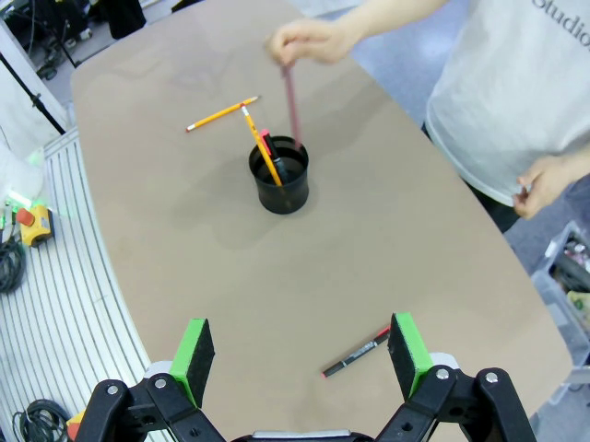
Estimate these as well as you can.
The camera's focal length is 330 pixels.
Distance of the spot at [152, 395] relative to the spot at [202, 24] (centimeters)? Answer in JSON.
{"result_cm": 87.2}

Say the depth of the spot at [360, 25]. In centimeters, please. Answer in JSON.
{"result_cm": 43.0}

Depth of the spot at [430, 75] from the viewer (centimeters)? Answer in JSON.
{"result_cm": 187.4}

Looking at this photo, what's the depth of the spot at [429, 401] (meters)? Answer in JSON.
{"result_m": 0.081}

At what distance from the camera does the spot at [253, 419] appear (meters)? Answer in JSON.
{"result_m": 0.425}

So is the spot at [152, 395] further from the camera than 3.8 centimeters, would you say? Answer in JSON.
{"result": true}

